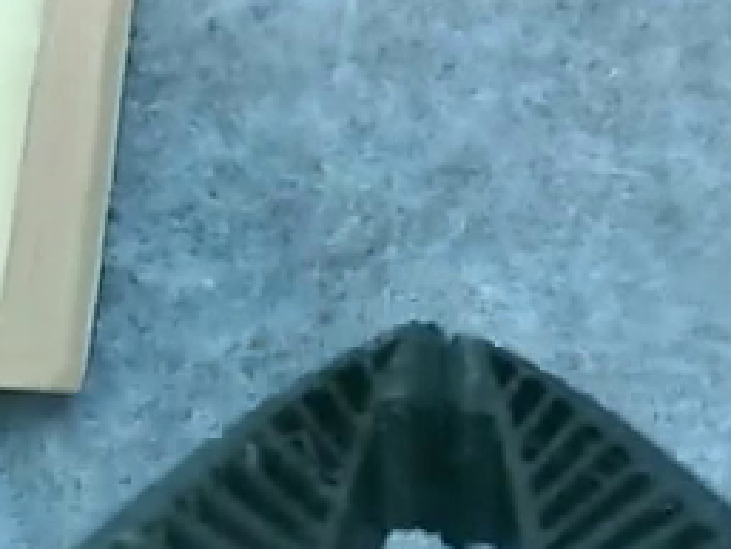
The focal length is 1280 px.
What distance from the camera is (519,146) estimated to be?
0.19 m

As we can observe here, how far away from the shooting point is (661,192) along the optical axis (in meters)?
0.18

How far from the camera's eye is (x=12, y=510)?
19.3cm

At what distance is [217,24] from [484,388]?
0.306 feet

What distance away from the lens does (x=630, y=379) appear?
7.23 inches

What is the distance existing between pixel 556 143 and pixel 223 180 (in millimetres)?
49

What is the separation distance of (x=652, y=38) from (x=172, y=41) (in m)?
0.07

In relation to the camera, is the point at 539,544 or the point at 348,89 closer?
the point at 539,544

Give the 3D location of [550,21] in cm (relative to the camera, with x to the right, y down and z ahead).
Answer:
(2.7, -3.7, 18.6)

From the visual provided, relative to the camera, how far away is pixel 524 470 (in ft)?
0.35

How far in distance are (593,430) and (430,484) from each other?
1.6 centimetres

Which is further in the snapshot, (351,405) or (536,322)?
(536,322)

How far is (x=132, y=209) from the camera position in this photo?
19.3 centimetres

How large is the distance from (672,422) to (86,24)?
0.330 feet

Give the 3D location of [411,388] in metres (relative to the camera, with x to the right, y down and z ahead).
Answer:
(0.004, 0.010, 0.118)

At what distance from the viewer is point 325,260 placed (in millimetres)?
189

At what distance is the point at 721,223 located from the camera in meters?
0.18

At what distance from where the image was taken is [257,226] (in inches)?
7.47

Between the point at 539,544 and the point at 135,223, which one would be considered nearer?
the point at 539,544

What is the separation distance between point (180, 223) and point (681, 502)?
4.19 inches

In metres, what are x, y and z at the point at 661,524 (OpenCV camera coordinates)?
(0.023, 0.019, 0.100)
